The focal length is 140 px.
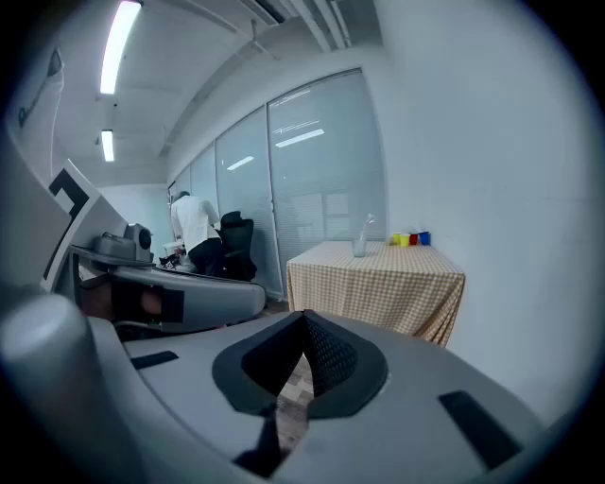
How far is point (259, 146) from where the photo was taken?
1433 millimetres

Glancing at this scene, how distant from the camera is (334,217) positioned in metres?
1.226

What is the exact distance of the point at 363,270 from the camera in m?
0.561

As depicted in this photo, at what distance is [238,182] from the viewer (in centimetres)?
168.5

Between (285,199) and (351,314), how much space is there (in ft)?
3.847

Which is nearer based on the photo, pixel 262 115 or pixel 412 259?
pixel 412 259

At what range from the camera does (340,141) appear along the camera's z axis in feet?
3.458

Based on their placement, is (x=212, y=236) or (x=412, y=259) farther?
(x=212, y=236)

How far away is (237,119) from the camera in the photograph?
59.62 inches

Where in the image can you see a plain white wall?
[492,142]

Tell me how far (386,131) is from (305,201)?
2.976 ft

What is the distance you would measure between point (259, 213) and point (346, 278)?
130.1cm

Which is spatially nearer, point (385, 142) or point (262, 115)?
point (385, 142)

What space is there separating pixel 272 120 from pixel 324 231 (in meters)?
1.363

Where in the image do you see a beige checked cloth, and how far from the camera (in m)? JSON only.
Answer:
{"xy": [379, 279], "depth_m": 0.534}

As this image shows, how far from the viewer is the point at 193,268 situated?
1.182 m

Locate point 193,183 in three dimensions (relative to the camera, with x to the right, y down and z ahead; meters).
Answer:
(-2.141, -1.122, 2.317)

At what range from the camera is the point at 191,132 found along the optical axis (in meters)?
2.123

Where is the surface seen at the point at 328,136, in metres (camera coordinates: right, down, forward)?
(0.235, -0.919, 1.089)
